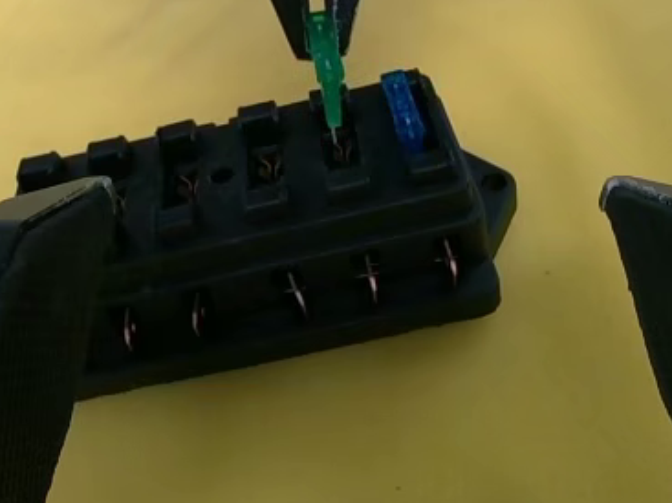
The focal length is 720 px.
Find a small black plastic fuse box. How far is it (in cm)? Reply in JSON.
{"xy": [277, 238], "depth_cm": 12.9}
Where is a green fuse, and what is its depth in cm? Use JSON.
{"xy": [321, 26], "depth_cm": 13.3}
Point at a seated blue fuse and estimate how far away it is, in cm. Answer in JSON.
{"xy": [407, 117], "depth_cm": 13.4}
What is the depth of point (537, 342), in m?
0.132
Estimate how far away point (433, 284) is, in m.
0.134
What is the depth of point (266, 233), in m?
0.129
